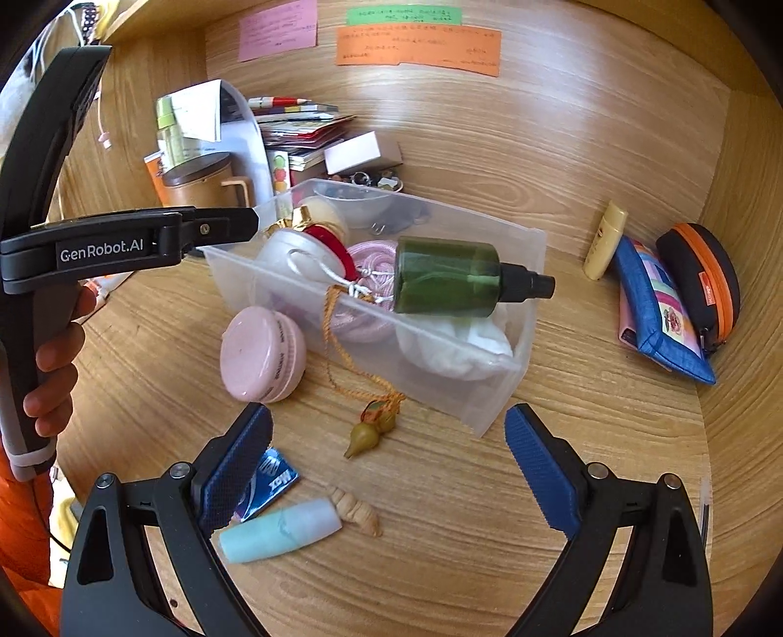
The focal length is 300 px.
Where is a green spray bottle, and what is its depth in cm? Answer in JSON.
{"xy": [450, 281], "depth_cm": 14.1}
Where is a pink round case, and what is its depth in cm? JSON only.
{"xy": [261, 353], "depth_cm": 16.4}
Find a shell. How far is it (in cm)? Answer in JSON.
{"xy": [356, 510], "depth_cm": 13.8}
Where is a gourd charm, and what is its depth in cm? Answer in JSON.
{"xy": [364, 438], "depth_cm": 17.0}
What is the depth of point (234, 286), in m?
0.22
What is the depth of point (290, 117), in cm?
28.9
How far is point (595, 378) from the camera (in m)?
0.21
